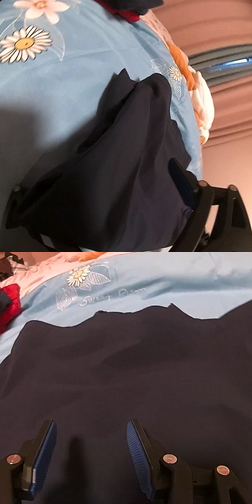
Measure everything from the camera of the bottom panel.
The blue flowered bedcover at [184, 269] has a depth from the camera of 330 mm.
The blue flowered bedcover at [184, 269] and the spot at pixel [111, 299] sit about 183 mm from each other.
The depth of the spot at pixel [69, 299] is 441 mm.
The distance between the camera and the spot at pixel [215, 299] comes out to 308 mm.
